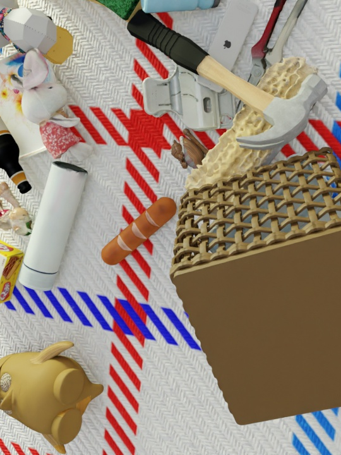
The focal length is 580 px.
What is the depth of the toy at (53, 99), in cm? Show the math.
Opposite edges: (24, 55), (89, 155)
Physical size across the line of sight ≈ 20.1 cm
Size in pixels = √((89 - 24)² + (155 - 55)²) = 119 px
Depth = focal length · physical size / size in pixels = 580 · 20.1 / 119 = 98.0 cm
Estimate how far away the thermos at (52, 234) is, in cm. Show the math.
Opposite edges: (72, 164), (33, 289)
Physical size across the line of sight ≈ 23.5 cm
Size in pixels = √((72 - 33)² + (289 - 164)²) = 131 px
Depth = focal length · physical size / size in pixels = 580 · 23.5 / 131 = 104.0 cm
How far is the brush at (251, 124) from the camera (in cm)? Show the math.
Opposite edges: (299, 57), (198, 188)
Physical size across the line of sight ≈ 24.7 cm
Size in pixels = √((299 - 198)² + (188 - 57)²) = 165 px
Depth = focal length · physical size / size in pixels = 580 · 24.7 / 165 = 86.8 cm
